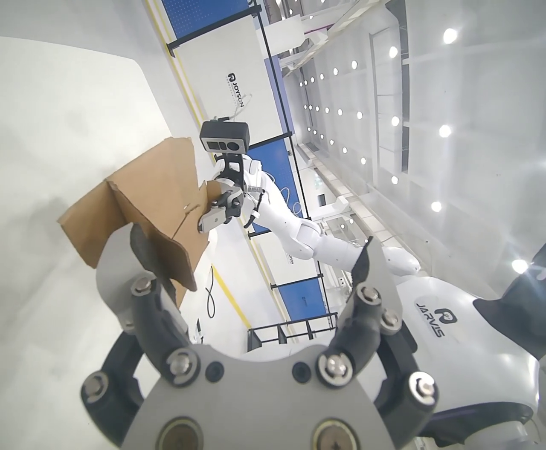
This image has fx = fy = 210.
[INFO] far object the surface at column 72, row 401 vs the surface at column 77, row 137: surface at column 77, row 137
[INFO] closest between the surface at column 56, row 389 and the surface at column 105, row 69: surface at column 56, row 389
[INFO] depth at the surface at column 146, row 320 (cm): 6.6
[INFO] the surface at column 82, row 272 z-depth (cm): 26.2
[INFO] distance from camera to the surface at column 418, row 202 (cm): 437.5
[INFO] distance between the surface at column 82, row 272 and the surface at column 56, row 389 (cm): 13.5
